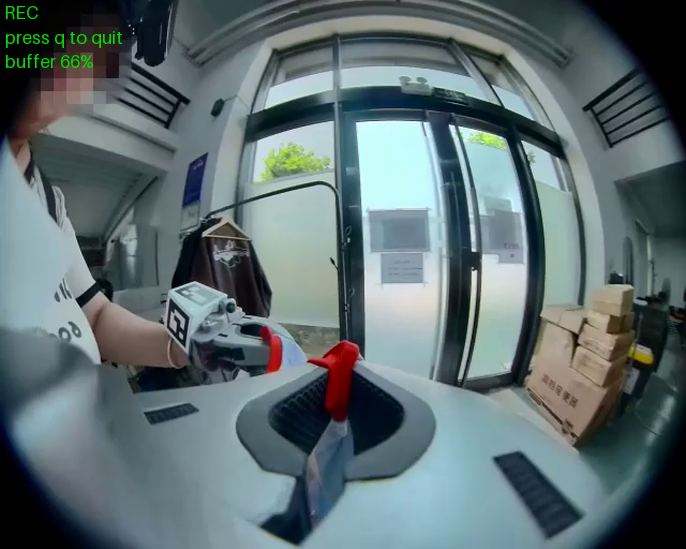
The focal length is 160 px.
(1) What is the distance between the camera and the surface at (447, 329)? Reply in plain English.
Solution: 103.1 cm or so.
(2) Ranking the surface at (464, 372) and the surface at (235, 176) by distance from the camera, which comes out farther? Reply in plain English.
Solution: The more distant is the surface at (235, 176).
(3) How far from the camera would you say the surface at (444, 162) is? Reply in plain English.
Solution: Maybe 92.9 cm.
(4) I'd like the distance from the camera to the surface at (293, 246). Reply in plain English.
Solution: 122.0 cm, roughly.
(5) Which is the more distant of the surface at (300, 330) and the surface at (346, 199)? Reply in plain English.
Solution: The surface at (300, 330) is more distant.
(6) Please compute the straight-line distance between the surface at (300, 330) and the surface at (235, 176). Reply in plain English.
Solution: Roughly 148.3 cm in a straight line.
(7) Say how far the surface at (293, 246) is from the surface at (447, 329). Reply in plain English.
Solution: Estimated: 131.7 cm.
